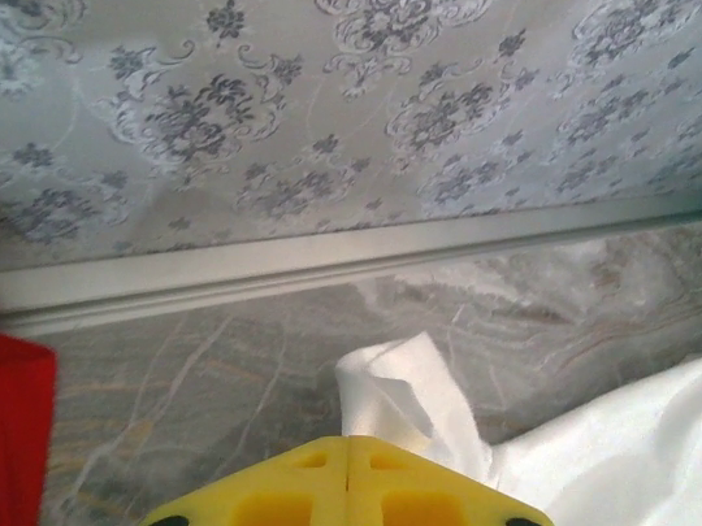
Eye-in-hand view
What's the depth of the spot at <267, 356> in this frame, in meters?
0.264 meters
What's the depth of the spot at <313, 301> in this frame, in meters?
0.287 meters
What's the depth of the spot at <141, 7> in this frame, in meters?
0.138 meters
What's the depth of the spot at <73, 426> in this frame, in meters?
0.217 meters
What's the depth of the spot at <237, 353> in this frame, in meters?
0.259 meters
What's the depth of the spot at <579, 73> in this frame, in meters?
0.243 meters
